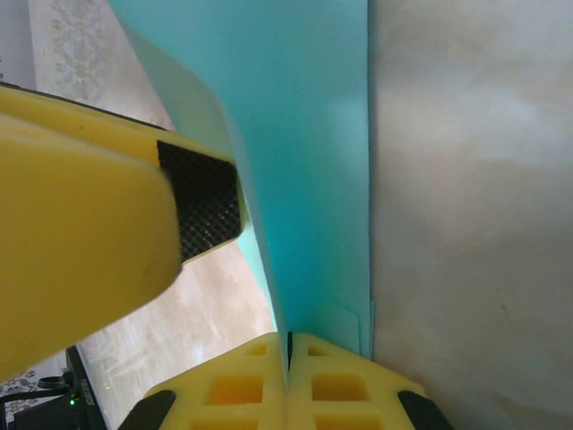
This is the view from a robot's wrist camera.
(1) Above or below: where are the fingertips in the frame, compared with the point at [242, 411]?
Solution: above
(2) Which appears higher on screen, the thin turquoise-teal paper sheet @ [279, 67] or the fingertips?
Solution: the thin turquoise-teal paper sheet @ [279, 67]
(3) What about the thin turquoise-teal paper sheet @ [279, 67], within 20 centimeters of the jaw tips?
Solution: yes
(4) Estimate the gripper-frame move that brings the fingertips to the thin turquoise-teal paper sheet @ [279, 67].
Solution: 0.2 centimeters to the left, then 6.8 centimeters up, then 2.7 centimeters forward
